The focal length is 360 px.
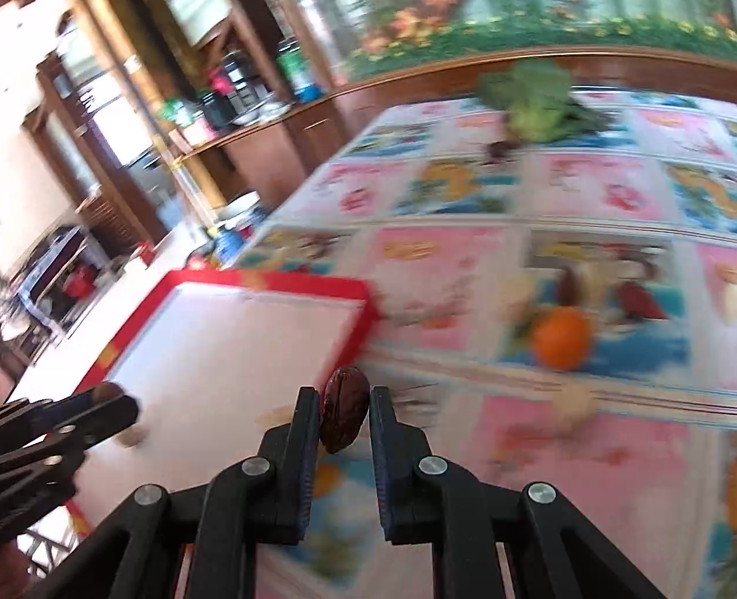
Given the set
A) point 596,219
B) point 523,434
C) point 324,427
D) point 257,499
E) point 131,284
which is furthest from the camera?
point 131,284

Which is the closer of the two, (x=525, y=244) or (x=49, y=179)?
(x=525, y=244)

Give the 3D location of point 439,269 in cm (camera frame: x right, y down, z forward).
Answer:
(5.2, -2.2, 25.9)

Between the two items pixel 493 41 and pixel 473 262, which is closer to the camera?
pixel 473 262

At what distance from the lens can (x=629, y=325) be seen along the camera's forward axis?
0.166 metres

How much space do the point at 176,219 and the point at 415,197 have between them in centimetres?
363.9

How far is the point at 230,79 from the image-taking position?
4.569 ft

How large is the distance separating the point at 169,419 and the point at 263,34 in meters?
1.530

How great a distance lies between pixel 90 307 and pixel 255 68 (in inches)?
106.54

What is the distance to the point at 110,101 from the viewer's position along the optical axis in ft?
10.565

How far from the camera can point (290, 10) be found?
1.011 metres

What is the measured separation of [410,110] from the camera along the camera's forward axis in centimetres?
56.2

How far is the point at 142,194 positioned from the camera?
9.334 ft

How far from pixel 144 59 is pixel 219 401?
2030 mm

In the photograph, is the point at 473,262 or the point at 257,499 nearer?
the point at 257,499

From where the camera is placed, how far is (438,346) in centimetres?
21.0

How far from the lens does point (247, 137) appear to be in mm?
1357

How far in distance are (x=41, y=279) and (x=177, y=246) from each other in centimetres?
140.8

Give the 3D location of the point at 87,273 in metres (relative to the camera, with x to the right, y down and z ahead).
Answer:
(-2.932, -0.289, 2.915)

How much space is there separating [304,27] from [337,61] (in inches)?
7.70

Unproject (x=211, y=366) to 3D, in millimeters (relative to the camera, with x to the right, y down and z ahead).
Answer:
(-120, 52, 254)

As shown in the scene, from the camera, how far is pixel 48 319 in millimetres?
2303

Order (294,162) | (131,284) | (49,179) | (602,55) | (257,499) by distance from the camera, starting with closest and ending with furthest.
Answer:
(257,499)
(602,55)
(294,162)
(131,284)
(49,179)
